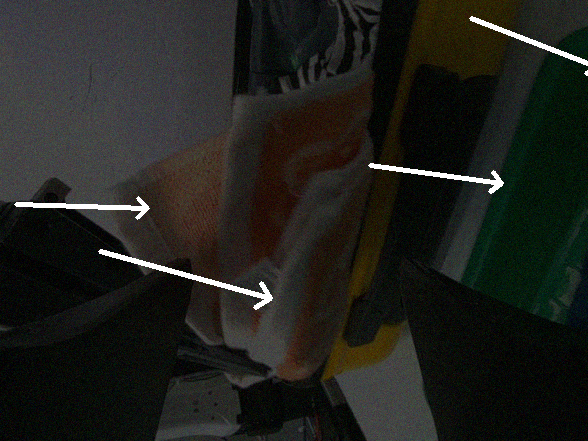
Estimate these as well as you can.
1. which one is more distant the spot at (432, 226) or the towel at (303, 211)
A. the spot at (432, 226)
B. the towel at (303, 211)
A
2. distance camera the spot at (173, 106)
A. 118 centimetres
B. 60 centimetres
B
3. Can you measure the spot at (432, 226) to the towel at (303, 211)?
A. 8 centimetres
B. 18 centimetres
B
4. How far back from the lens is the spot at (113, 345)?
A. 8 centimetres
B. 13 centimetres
A
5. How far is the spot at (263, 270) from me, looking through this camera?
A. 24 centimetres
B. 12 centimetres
B
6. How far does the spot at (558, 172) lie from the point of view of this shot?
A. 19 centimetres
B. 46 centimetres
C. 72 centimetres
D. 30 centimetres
A
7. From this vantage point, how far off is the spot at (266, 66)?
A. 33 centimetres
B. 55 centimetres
B
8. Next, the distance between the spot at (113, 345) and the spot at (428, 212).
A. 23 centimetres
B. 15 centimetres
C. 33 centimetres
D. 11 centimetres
A
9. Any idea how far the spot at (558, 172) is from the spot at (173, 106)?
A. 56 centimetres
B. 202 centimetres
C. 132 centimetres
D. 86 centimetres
A
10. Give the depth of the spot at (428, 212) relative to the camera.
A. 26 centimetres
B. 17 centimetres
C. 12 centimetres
A
